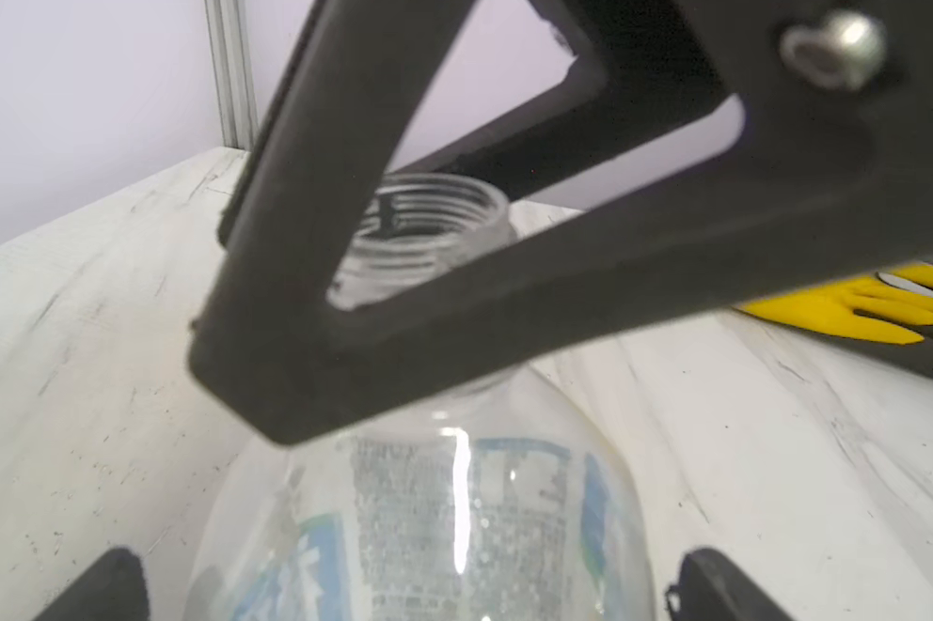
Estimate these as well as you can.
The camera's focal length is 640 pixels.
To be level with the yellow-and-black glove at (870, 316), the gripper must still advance 0.27 m.
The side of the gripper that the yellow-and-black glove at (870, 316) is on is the right.
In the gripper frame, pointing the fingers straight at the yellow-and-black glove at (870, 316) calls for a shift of 0.28 m right and 0.14 m down.
